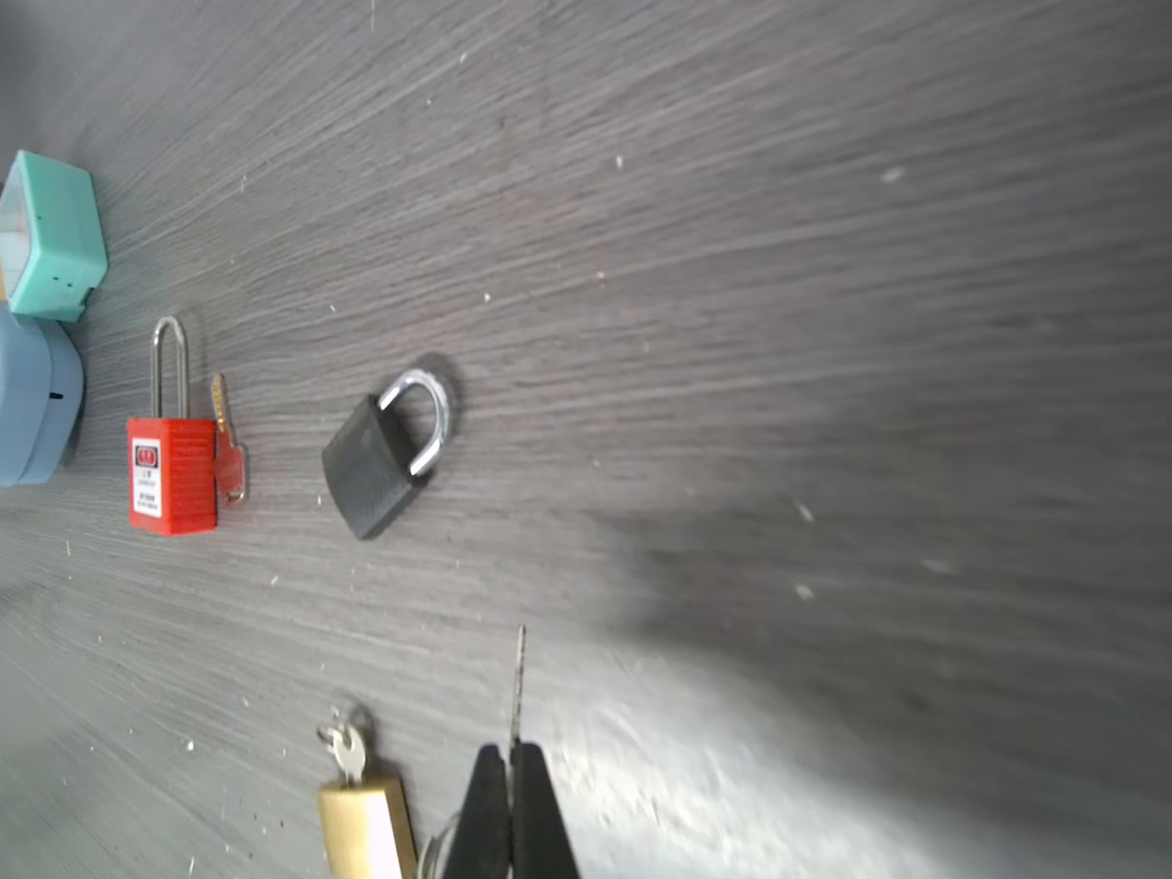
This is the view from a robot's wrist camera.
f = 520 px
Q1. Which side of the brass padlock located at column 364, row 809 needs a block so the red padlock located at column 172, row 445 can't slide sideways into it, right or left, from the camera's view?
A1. Left

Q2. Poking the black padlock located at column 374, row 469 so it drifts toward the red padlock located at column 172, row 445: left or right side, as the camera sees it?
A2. Right

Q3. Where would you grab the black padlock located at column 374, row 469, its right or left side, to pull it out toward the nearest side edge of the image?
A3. Left

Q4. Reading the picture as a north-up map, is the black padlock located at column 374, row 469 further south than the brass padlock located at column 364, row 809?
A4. No

